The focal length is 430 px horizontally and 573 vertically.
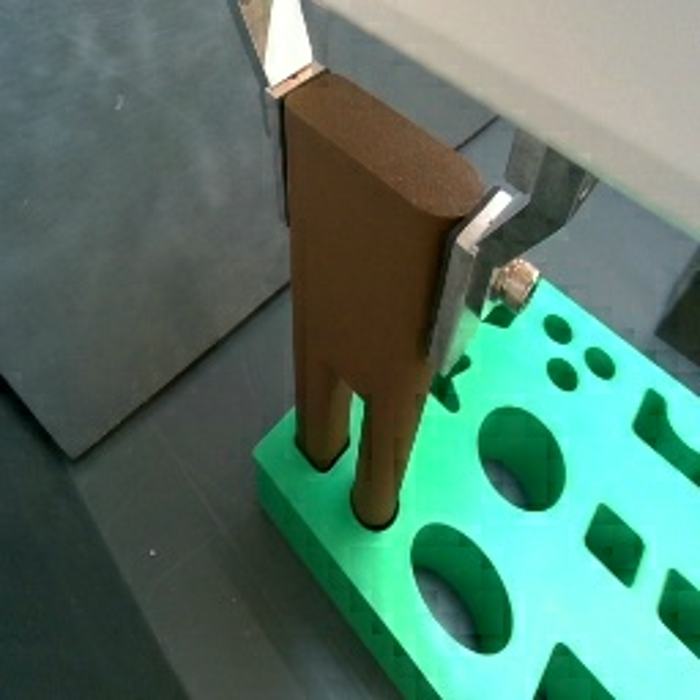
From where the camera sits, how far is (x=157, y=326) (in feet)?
1.00

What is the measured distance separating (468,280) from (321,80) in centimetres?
7.0

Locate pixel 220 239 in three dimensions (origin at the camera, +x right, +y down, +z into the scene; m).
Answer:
(-0.094, -0.066, 0.331)

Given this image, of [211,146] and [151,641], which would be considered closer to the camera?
[151,641]

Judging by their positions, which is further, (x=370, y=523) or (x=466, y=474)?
(x=466, y=474)

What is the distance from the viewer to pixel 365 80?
411 mm

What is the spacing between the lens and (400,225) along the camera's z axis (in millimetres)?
116

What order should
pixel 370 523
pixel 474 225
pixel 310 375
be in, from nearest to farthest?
pixel 474 225
pixel 310 375
pixel 370 523

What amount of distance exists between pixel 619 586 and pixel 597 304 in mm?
236

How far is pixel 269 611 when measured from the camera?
24.7 cm

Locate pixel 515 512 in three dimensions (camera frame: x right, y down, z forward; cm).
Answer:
(9.5, 6.6, 23.4)

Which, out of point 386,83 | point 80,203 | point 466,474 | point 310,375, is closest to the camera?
point 310,375

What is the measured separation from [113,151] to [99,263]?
0.06 metres

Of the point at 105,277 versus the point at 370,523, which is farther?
the point at 105,277

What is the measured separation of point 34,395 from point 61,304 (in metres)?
0.04

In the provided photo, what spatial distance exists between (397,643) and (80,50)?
31.8 cm

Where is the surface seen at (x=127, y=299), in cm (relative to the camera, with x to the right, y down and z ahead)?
(-14.7, -2.8, 29.1)

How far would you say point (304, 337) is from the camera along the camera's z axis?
7.09 inches

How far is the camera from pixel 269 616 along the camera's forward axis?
0.25 meters

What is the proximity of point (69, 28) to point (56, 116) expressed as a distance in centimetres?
4.3

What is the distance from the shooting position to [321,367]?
0.18m

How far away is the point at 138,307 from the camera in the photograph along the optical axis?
0.30 metres

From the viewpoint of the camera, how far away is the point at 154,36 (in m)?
0.29
